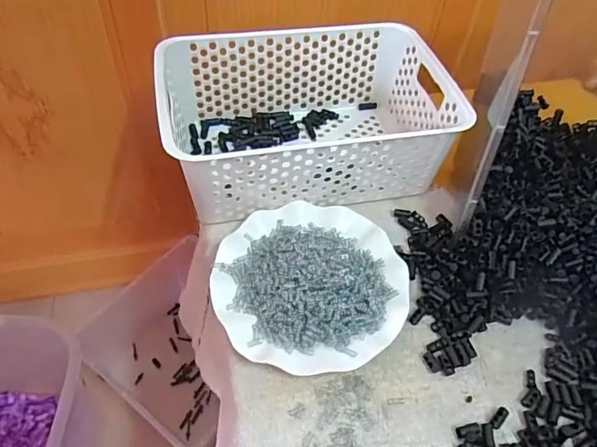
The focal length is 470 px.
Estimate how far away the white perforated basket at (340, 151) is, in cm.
54.6
